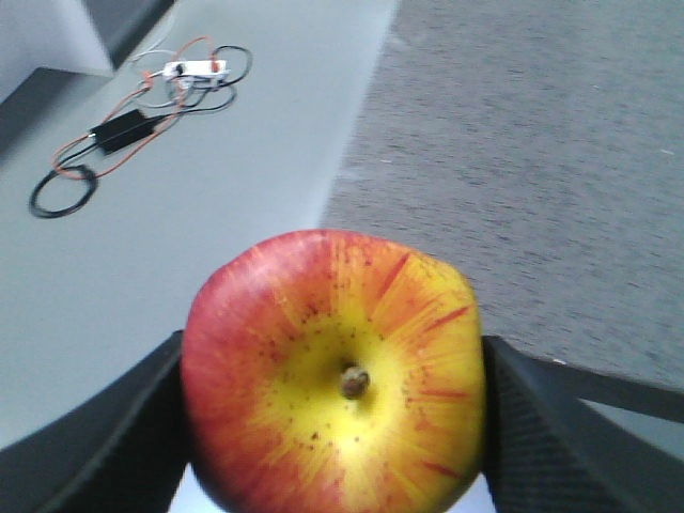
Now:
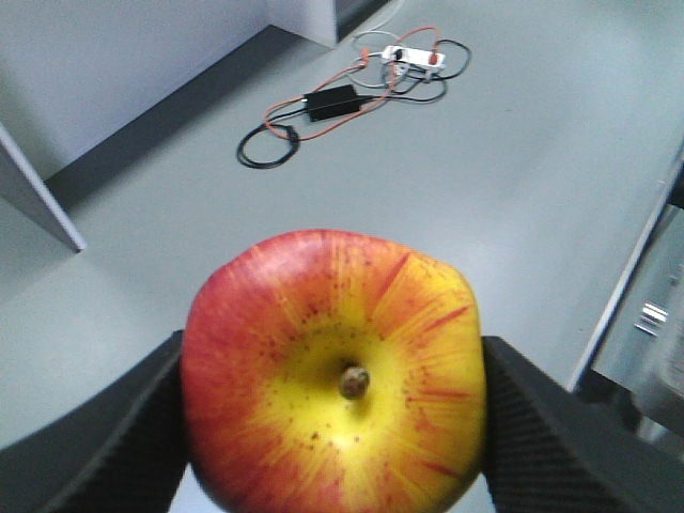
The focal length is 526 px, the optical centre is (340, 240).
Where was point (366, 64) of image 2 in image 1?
[150, 86]
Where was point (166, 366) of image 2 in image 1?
on the gripper
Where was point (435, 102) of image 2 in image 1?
[228, 107]
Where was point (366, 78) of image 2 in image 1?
[152, 99]
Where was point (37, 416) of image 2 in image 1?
out of view
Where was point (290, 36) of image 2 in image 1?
[63, 75]
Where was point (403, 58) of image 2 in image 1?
[185, 72]
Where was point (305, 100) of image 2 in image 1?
[93, 135]
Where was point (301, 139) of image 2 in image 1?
[98, 175]
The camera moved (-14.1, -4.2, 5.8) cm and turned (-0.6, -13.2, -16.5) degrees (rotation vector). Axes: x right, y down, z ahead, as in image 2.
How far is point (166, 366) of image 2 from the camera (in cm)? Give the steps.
Same point in image 1: it moves with the camera, so can't triangulate
Depth by eye ≈ 9.9 cm
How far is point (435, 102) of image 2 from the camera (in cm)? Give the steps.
Same point in image 1: (228, 107)
Lens distortion: small
Without the rotation = (228, 107) rotated by (0.6, 13.2, 16.5) degrees = (392, 94)
Shift in x = 392 - 435 = -43 px
Pixels from centre = 392 - 340 = 52 px
Depth = (focal length * move right - pixels from centre * move ahead) / shift = (526 * (-14.1) - 52 * 5.8) / (-43) = (-7416.6 - 301.6) / (-43) = -7718.2 / (-43) = 179.5 cm
